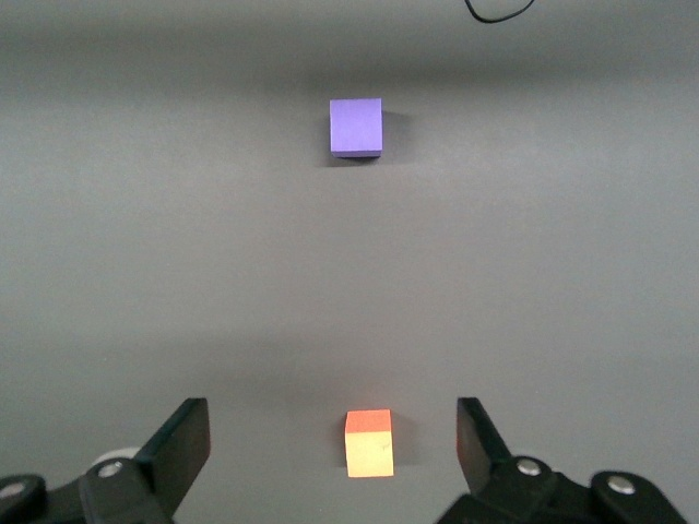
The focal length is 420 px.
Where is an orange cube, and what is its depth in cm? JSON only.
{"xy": [367, 428], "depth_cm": 55.8}
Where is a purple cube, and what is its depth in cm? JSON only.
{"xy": [355, 119], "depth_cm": 50.2}
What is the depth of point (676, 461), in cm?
59.0
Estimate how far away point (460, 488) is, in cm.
61.1
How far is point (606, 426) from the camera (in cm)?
58.9
